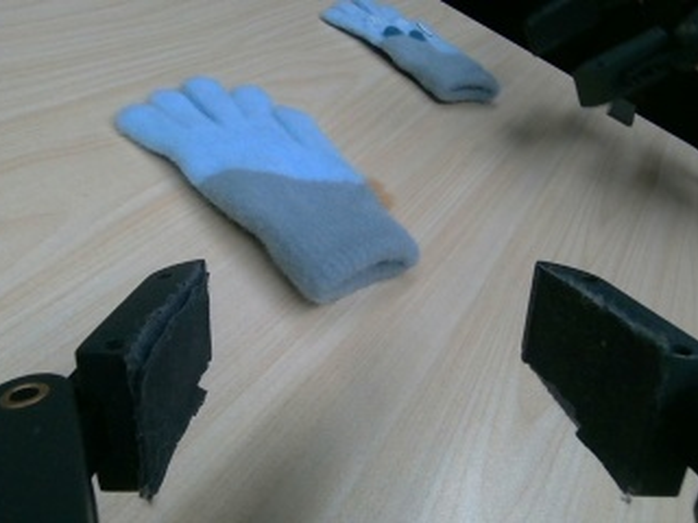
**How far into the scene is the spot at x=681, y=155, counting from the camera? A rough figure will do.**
As far as I can tell, the spot at x=681, y=155 is 372 mm from the camera.

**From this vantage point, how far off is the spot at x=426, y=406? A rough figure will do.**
The camera is separated from the spot at x=426, y=406 by 157 mm.

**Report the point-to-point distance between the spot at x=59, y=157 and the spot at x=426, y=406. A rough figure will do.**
Taking depth into account, the spot at x=59, y=157 and the spot at x=426, y=406 are 162 mm apart.

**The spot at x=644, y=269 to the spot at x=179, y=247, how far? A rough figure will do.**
The spot at x=179, y=247 lies at a distance from the spot at x=644, y=269 of about 232 mm.

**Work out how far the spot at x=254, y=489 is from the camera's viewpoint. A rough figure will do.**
The spot at x=254, y=489 sits 124 mm from the camera.

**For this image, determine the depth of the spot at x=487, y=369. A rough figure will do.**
In camera coordinates, the spot at x=487, y=369 has a depth of 176 mm.

